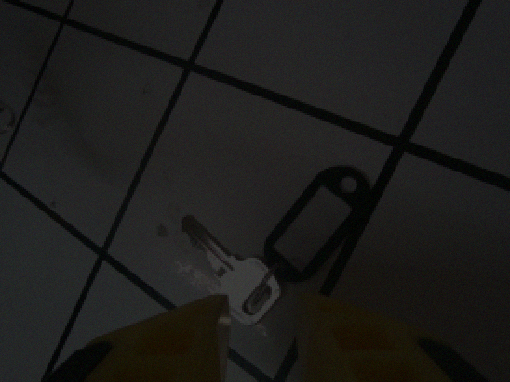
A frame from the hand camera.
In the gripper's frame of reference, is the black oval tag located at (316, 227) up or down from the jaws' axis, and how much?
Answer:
up: 0.9 cm
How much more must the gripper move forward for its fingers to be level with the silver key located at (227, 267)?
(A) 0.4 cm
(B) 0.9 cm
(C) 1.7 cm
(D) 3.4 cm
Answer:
D
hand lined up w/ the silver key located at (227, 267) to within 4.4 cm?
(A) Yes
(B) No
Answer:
A
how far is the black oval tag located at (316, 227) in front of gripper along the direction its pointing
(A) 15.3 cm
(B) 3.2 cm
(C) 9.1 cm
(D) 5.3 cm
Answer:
B
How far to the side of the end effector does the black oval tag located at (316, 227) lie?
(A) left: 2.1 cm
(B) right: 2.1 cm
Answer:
B
